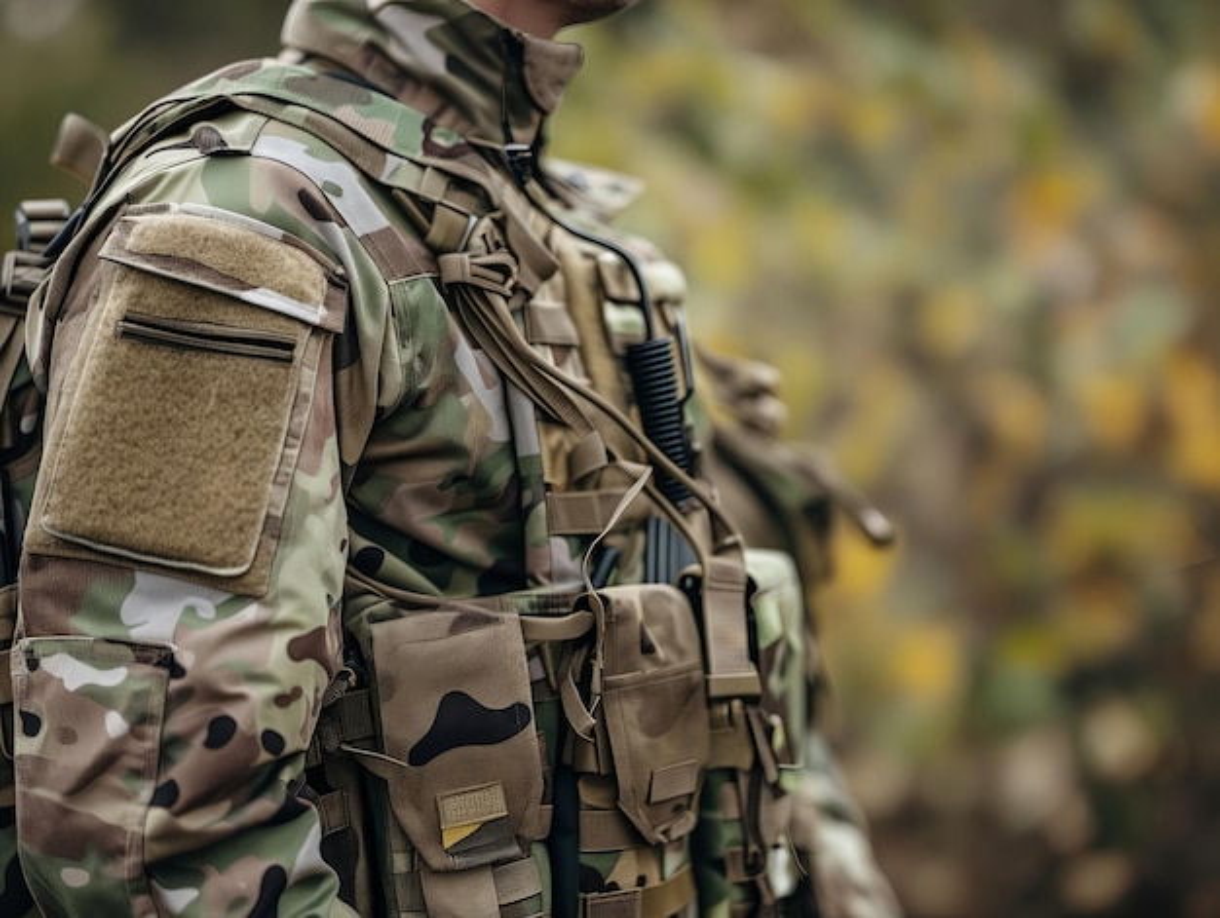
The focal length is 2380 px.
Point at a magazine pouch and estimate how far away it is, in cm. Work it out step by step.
Position in the image: (458, 735)
Opposite edges: (439, 607), (476, 866)
Span in the image = √((476 - 439)² + (866 - 607)²) = 262 px
Physical span ≈ 13.8 cm
Distance = focal length · physical span / span in the image = 2380 · 13.8 / 262 = 125.4 cm
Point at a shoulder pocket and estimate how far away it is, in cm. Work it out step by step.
Position in the image: (190, 396)
Opposite edges: (139, 560), (240, 217)
Span in the image = √((240 - 139)² + (560 - 217)²) = 358 px
Physical span ≈ 17.3 cm
Distance = focal length · physical span / span in the image = 2380 · 17.3 / 358 = 115.0 cm
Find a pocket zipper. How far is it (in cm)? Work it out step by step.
Position in the image: (205, 338)
Opposite edges: (117, 324), (295, 349)
Span in the image = √((295 - 117)² + (349 - 324)²) = 180 px
Physical span ≈ 8.7 cm
Distance = focal length · physical span / span in the image = 2380 · 8.7 / 180 = 115.0 cm
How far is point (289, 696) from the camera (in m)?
1.143
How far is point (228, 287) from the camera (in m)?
1.155
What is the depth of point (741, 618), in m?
1.396
